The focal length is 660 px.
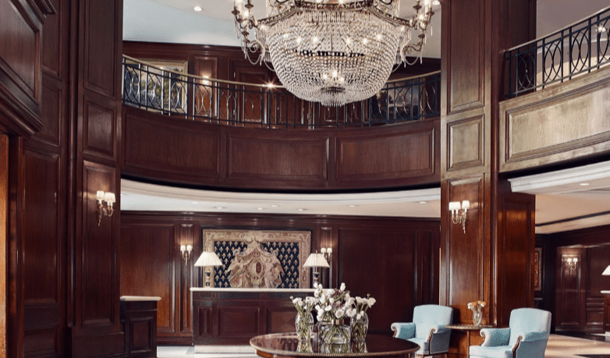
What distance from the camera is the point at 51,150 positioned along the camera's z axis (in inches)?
315

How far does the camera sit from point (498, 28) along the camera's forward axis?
947 centimetres

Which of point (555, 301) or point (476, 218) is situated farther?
point (555, 301)

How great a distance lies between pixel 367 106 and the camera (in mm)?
13557

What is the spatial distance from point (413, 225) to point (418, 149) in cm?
411

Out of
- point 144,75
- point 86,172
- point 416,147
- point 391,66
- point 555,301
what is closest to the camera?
point 391,66

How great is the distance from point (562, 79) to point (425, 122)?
8.42ft

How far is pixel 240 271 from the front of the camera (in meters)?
13.6

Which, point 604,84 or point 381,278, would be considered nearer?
point 604,84

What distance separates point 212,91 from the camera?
12028mm

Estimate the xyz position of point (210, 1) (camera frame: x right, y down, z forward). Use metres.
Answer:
(-1.63, -3.04, 11.37)

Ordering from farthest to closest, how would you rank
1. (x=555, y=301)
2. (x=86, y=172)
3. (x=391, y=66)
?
(x=555, y=301), (x=86, y=172), (x=391, y=66)

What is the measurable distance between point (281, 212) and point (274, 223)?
397 millimetres

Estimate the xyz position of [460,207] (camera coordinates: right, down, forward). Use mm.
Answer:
(2270, 421, 9627)

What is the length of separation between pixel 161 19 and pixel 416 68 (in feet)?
18.0

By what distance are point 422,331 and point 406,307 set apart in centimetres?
460

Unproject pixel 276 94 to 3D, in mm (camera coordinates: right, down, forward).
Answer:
(-593, -1752, 13764)

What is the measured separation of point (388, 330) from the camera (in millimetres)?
14071

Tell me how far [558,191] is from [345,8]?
4.39m

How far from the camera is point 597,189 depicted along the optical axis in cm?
942

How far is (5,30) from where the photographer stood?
4.76 meters

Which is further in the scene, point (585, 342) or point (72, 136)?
point (585, 342)
